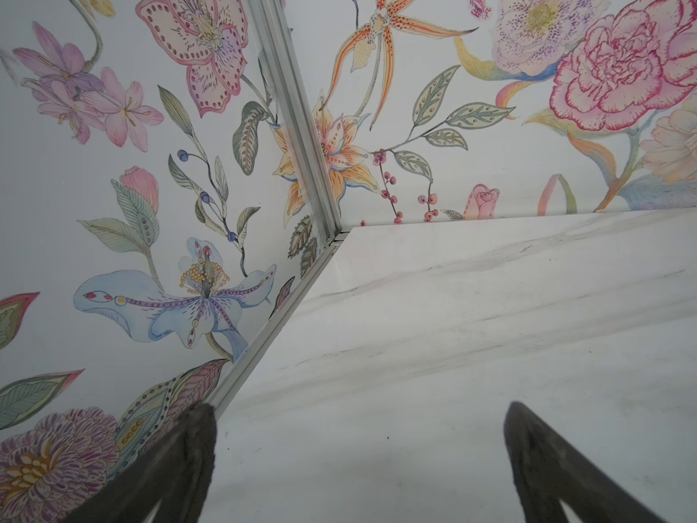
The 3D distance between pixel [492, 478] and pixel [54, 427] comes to 33 centimeters.
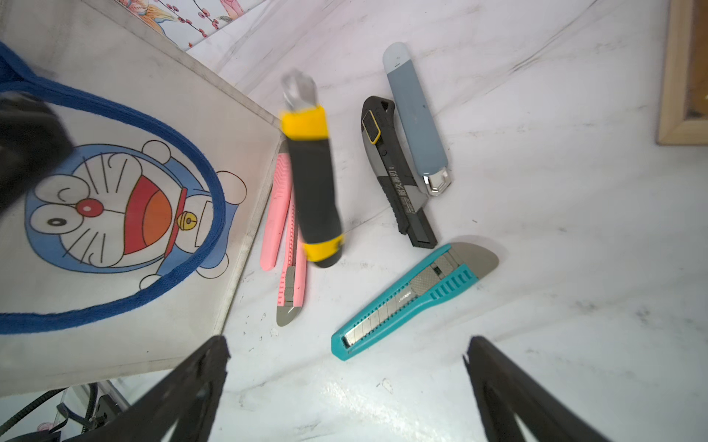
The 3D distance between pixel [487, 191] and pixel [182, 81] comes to 31 centimeters.
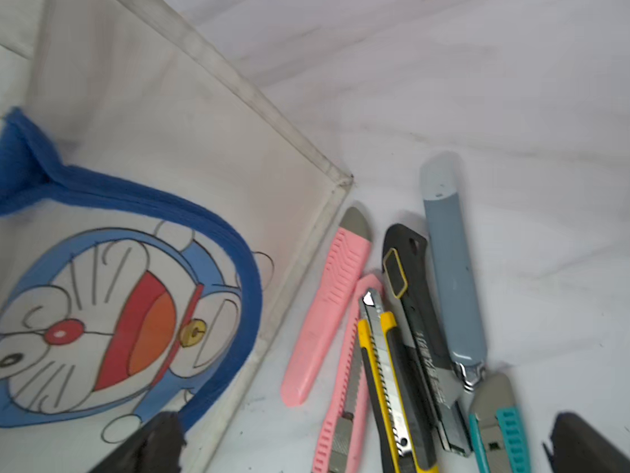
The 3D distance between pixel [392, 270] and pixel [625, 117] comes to 21 centimeters.
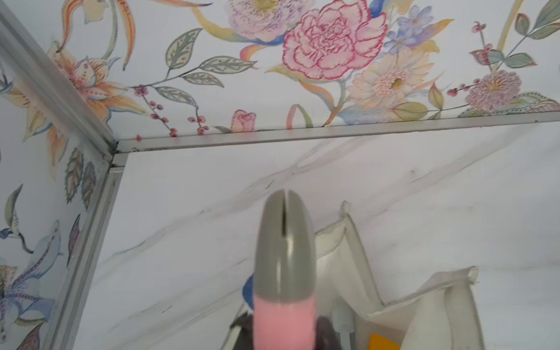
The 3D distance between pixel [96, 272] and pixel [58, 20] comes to 34 centimeters.
